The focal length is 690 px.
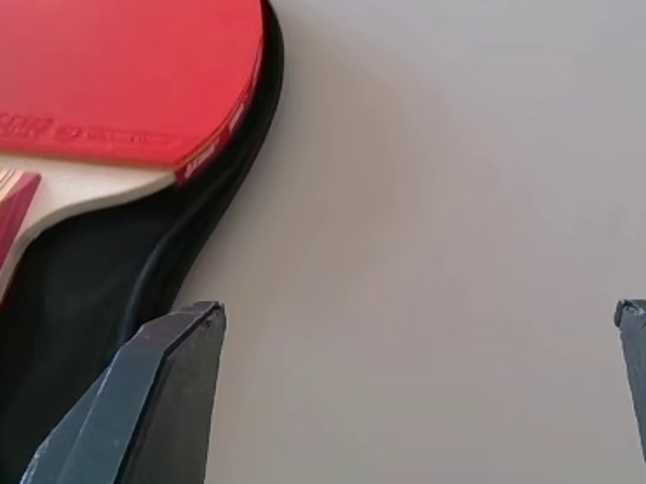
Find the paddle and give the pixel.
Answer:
(63, 33)

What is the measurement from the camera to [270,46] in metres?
0.286

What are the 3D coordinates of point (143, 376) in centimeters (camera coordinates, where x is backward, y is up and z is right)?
(-9.1, -1.8, -2.3)

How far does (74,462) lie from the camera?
77 mm

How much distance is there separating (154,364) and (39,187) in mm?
164

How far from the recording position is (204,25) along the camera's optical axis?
27.7 cm

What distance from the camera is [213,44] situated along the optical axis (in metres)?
0.270

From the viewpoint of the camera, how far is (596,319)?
221 mm

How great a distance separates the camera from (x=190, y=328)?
106 millimetres

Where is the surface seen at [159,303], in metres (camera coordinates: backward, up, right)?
(-0.224, -0.020, -0.053)

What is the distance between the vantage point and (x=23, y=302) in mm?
220

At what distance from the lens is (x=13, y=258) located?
0.731 feet
